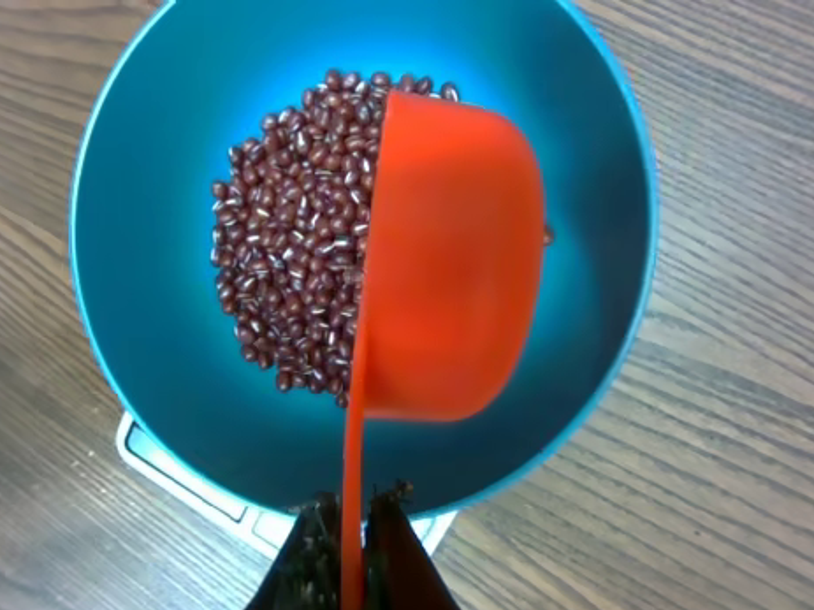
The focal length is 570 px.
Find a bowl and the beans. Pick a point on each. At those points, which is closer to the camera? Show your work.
Bowl: pixel (109, 301), depth ~ 18.0 cm
Beans: pixel (292, 246), depth ~ 20.5 cm
Comparison: 18.0 < 20.5
Closer to the camera: bowl
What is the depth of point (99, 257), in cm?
17.9
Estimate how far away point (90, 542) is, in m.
0.29
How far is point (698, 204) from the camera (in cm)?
23.2
